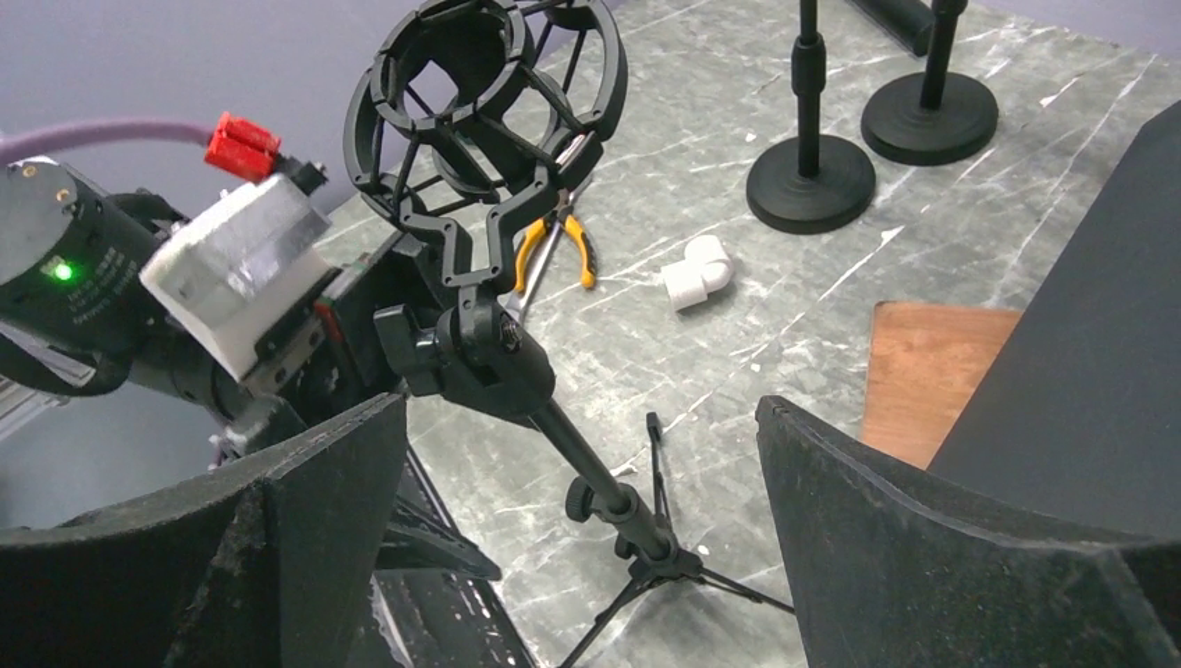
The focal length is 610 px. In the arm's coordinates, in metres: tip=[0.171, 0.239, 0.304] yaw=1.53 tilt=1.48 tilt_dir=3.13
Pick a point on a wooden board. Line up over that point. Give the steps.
Wooden board: at (936, 341)
Spot straight below the gripper: (725, 614)
Gap right in the image ≈ 0.168 m
Gap up in the image ≈ 0.165 m
Image right, in the arm's axes = (cos(yaw), sin(yaw)) = (cos(1.53), sin(1.53)) = (0.041, 0.999)
Image up, in the arm's axes = (-sin(yaw), cos(yaw)) = (-0.999, 0.041)
Move = gap right × image right + gap up × image up = 0.168 × (0.041, 0.999) + 0.165 × (-0.999, 0.041) = (-0.158, 0.175) m
Goal = tip + move = (0.171, 0.239) + (-0.158, 0.175) = (0.013, 0.414) m
Distance to move = √((-0.158)² + 0.175²) = 0.236 m
Lined up before moving (within 0.02 m)? 0.236 ≥ 0.02, so no
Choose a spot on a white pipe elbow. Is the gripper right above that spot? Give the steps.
White pipe elbow: at (695, 277)
Spot straight below the gripper: (725, 614)
Gap right in the image ≈ 0.008 m (as if seen from straight overhead; perspective puts the point's pixel left of the landing spot)
Gap up in the image ≈ 0.243 m
Image right, in the arm's axes = (cos(yaw), sin(yaw)) = (cos(1.53), sin(1.53)) = (0.041, 0.999)
Image up, in the arm's axes = (-sin(yaw), cos(yaw)) = (-0.999, 0.041)
Move = gap right × image right + gap up × image up = 0.008 × (0.041, 0.999) + 0.243 × (-0.999, 0.041) = (-0.242, 0.018) m
Goal = tip + move = (0.171, 0.239) + (-0.242, 0.018) = (-0.071, 0.257) m
Distance to move = √((-0.242)² + 0.018²) = 0.243 m
Lined up (within 0.02 m)? 0.243 ≥ 0.02, so no
